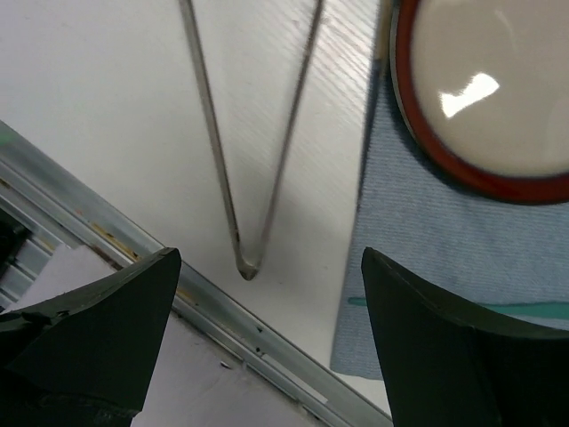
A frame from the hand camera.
the plate at (484, 182) camera range (centimetres) ... 23.4
distance camera to the surface at (477, 244) (centimetres) ... 25.5
distance the plate at (484, 182) to the surface at (541, 283) (centimetres) ... 9.8
the surface at (279, 103) depth value (centimetres) ... 24.2
